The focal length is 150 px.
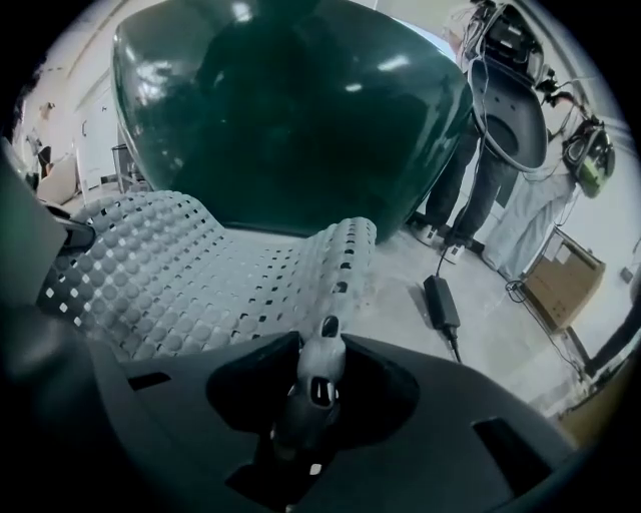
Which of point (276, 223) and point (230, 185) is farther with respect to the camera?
point (276, 223)

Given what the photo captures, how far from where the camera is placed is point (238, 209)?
1.052 ft

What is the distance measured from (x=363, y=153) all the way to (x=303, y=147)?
0.117 meters

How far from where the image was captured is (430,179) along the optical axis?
1.030 feet

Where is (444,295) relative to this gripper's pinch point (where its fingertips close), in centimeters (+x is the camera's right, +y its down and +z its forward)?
(24.9, 1.6, 12.9)

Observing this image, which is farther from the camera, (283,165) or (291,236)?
(291,236)

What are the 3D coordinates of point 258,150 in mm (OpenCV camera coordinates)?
(-113, -206, 239)

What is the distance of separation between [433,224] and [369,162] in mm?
508

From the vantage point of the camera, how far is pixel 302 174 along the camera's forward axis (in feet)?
0.926

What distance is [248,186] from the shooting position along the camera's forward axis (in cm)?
28.7

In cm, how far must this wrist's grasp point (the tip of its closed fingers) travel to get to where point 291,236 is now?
31.1

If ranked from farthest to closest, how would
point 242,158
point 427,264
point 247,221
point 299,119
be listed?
point 427,264, point 247,221, point 242,158, point 299,119

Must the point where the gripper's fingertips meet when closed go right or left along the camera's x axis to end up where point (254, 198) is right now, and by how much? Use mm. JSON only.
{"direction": "left", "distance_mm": 134}

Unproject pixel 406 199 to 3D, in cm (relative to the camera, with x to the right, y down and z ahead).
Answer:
(22.8, -15.3, 34.3)

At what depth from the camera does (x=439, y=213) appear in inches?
21.22

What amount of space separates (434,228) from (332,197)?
55.8 centimetres

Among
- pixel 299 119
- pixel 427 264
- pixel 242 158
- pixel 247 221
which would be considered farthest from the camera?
pixel 427 264

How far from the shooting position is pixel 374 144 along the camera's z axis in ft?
0.802

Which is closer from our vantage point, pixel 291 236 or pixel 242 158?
pixel 242 158

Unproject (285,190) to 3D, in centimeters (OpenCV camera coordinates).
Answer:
(-6.9, -14.6, 30.3)

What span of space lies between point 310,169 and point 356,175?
0.096 meters

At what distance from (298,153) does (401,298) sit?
34.4cm

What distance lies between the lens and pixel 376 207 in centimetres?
34.8

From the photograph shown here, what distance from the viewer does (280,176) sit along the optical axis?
0.281 m

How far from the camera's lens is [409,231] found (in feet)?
2.251

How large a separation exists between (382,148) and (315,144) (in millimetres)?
133
